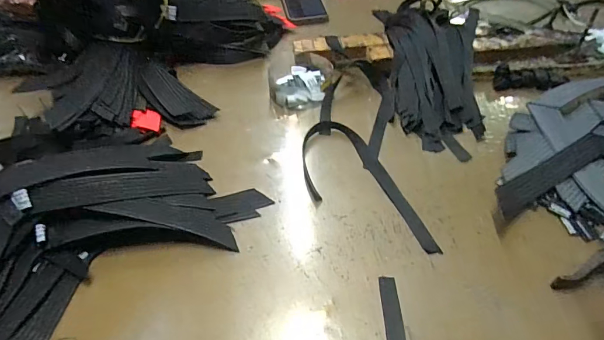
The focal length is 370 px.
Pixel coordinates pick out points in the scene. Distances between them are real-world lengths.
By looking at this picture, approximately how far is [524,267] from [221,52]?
0.540 m

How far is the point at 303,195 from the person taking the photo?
0.453 m

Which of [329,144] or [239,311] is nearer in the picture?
[239,311]

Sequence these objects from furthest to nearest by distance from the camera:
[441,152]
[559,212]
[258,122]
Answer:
[258,122], [441,152], [559,212]

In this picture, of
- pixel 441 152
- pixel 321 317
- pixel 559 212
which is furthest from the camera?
pixel 441 152

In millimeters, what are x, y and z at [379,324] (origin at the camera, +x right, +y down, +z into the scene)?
(73, 145, 351)

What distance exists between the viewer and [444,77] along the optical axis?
56.1 centimetres

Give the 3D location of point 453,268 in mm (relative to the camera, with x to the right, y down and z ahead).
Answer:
(157, 102, 388)

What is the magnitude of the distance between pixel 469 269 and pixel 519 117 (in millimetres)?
253

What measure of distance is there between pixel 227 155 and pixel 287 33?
1.089 ft

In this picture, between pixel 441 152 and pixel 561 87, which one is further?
pixel 561 87

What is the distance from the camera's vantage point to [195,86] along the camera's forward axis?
594mm

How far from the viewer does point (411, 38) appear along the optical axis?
0.579m

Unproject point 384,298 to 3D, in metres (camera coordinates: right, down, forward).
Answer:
(0.081, 0.126, 0.366)

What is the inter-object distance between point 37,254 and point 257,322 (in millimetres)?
241

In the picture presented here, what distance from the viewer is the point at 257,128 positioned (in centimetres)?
54.3

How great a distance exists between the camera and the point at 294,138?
519mm

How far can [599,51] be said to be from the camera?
24.26 inches

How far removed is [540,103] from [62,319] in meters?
0.650

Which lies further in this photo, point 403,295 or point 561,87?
point 561,87

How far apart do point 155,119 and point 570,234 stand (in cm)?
54.5

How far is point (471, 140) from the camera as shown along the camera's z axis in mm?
507

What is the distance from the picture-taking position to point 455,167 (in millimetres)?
474
